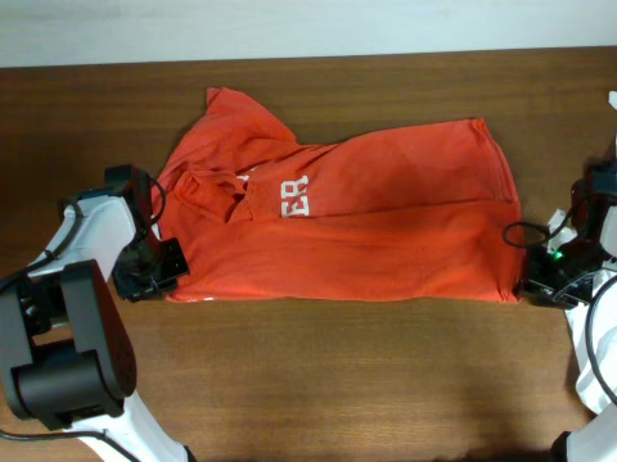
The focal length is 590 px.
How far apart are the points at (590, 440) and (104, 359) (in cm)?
51.0
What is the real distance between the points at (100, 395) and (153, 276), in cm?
33.2
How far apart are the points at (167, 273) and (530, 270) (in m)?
0.515
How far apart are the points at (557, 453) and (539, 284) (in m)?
0.227
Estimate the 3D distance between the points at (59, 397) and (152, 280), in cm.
33.9
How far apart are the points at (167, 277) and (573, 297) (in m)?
0.577
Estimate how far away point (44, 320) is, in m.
0.524
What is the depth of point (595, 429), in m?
0.639
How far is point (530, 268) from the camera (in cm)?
83.1
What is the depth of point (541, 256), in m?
0.848
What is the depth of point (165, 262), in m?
0.822
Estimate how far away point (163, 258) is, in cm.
81.6
